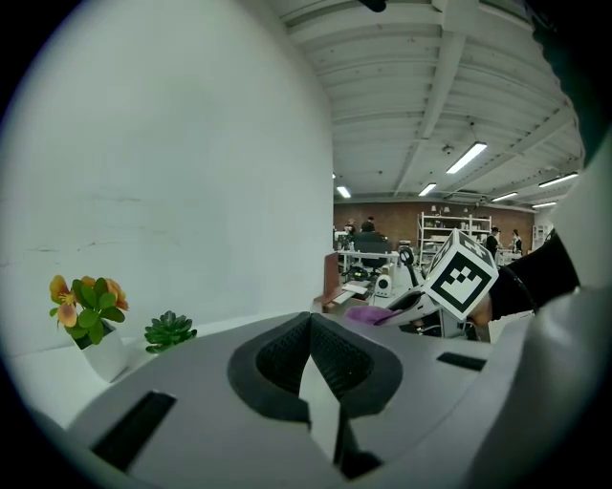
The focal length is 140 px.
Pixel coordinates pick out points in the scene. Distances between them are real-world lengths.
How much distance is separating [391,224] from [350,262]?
2.050 m

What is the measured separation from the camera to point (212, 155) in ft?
1.091

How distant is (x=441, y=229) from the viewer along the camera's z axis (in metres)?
3.503

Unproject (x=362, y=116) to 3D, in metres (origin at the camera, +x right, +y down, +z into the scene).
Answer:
(0.756, -1.753, 1.530)

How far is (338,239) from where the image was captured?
3426 mm

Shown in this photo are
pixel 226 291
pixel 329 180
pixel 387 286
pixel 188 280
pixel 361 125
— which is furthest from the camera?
pixel 387 286

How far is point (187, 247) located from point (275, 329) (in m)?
0.361

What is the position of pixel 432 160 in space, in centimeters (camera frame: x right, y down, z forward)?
(263.6, -174.2, 223.1)

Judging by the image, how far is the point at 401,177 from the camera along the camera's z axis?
315.2 cm

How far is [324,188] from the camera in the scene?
3.899 feet

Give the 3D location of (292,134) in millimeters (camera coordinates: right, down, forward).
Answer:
(-87, -607, 688)

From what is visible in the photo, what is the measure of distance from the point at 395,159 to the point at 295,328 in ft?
11.670

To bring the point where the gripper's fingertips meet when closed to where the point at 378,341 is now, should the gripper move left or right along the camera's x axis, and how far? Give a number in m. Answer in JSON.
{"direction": "right", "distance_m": 0.028}

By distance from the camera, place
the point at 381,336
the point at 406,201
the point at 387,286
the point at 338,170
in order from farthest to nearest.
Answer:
the point at 406,201 → the point at 338,170 → the point at 387,286 → the point at 381,336

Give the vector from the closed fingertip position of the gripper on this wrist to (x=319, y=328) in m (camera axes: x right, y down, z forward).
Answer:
(0.000, 0.004, -0.021)

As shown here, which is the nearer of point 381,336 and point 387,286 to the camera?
point 381,336

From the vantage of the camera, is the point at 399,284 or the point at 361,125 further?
the point at 399,284

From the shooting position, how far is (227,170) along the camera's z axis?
384 mm

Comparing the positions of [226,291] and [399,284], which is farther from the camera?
[399,284]

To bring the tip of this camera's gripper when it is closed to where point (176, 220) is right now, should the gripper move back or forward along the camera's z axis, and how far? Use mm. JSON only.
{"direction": "forward", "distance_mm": 160}

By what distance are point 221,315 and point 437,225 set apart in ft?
17.652

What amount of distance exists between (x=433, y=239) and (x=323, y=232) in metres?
4.295

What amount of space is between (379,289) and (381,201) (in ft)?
10.007

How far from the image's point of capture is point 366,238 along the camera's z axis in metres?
3.094

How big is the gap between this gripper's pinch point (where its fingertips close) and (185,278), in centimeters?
36.6

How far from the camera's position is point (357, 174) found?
3447 mm

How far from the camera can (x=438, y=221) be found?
3552 millimetres
